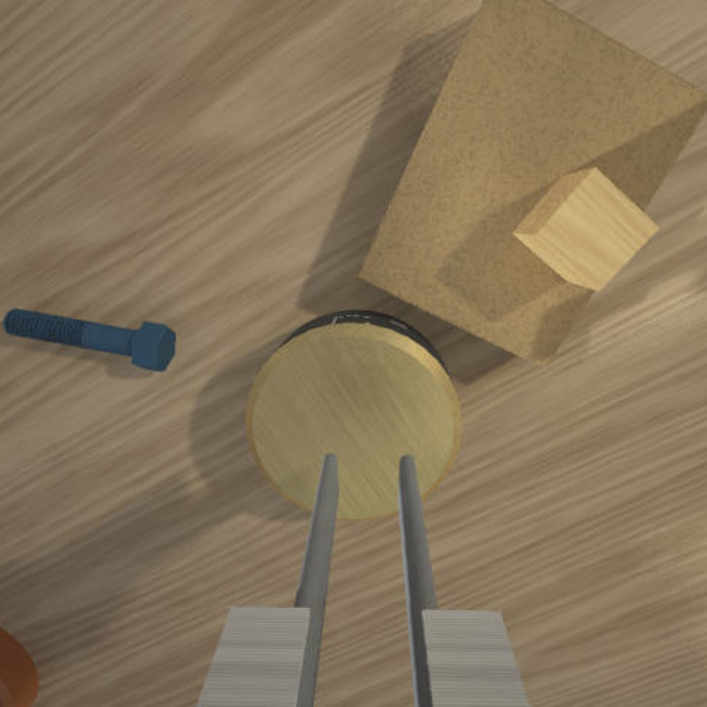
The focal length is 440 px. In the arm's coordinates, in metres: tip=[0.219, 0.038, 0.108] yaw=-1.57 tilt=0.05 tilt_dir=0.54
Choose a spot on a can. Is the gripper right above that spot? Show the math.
Can: at (354, 411)
Spot straight below the gripper: (371, 432)
Error right in the picture ≈ -0.006 m
Error up in the picture ≈ 0.009 m
Picture right, in the arm's axes = (cos(yaw), sin(yaw)) = (cos(-1.57), sin(-1.57)) = (0.001, -1.000)
Picture up, in the arm's axes = (-sin(yaw), cos(yaw)) = (1.000, 0.001)
Move = error right × picture right + error up × picture up = -0.006 × (0.001, -1.000) + 0.009 × (1.000, 0.001) = (0.009, 0.006) m
Target = tip + move = (0.219, 0.038) + (0.009, 0.006) = (0.228, 0.044) m
Length of the move = √(0.009² + 0.006²) = 0.011 m
Lined up (within 0.02 m)? 0.011 < 0.02, so yes
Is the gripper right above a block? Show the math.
Block: at (586, 228)
Spot straight below the gripper: (371, 432)
Error right in the picture ≈ 0.063 m
Error up in the picture ≈ 0.077 m
Picture right, in the arm's axes = (cos(yaw), sin(yaw)) = (cos(-1.57), sin(-1.57)) = (0.001, -1.000)
Picture up, in the arm's axes = (-sin(yaw), cos(yaw)) = (1.000, 0.001)
Move = error right × picture right + error up × picture up = 0.063 × (0.001, -1.000) + 0.077 × (1.000, 0.001) = (0.077, -0.063) m
Target = tip + move = (0.219, 0.038) + (0.077, -0.063) = (0.296, -0.025) m
Length of the move = √(0.077² + (-0.063)²) = 0.099 m
Lined up (within 0.02 m)? 0.099 ≥ 0.02, so no
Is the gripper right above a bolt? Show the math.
Bolt: at (136, 343)
Spot straight below the gripper: (371, 432)
Error right in the picture ≈ -0.096 m
Error up in the picture ≈ 0.028 m
Picture right, in the arm's axes = (cos(yaw), sin(yaw)) = (cos(-1.57), sin(-1.57)) = (0.001, -1.000)
Picture up, in the arm's axes = (-sin(yaw), cos(yaw)) = (1.000, 0.001)
Move = error right × picture right + error up × picture up = -0.096 × (0.001, -1.000) + 0.028 × (1.000, 0.001) = (0.028, 0.096) m
Target = tip + move = (0.219, 0.038) + (0.028, 0.096) = (0.247, 0.134) m
Length of the move = √(0.028² + 0.096²) = 0.100 m
Lined up (within 0.02 m)? 0.100 ≥ 0.02, so no
